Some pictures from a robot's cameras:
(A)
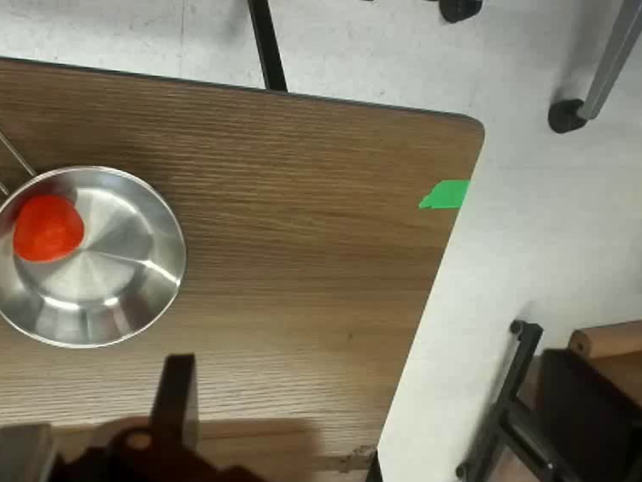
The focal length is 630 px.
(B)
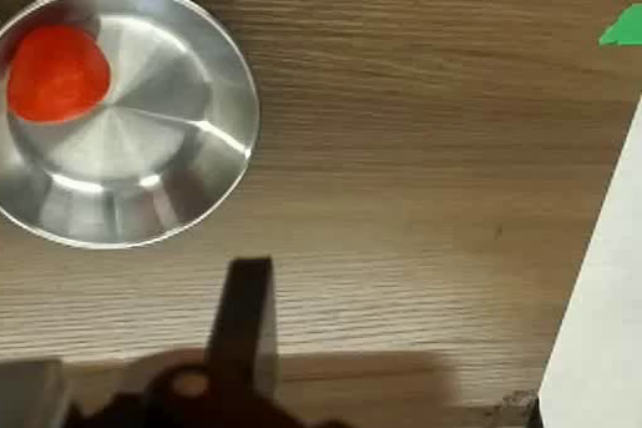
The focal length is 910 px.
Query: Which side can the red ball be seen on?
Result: left
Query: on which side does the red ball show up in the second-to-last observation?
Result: left
